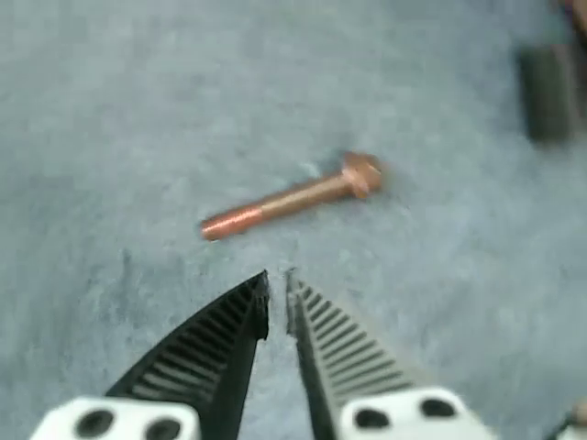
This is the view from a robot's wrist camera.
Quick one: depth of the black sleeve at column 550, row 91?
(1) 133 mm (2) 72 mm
(1) 133 mm
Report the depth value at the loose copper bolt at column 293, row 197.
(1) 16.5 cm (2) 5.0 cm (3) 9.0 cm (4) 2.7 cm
(1) 16.5 cm
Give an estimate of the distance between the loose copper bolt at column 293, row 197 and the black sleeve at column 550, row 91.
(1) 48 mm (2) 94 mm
(2) 94 mm
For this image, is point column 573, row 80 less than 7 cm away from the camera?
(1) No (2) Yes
(1) No
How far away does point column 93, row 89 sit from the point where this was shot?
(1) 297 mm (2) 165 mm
(2) 165 mm
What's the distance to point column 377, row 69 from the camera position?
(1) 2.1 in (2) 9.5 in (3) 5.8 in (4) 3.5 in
(3) 5.8 in
